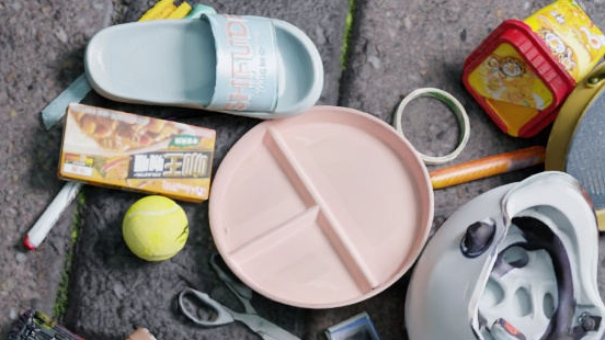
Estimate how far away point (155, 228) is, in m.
0.976
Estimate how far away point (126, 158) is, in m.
1.012
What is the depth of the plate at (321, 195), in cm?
103.4
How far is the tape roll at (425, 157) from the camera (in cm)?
111.7
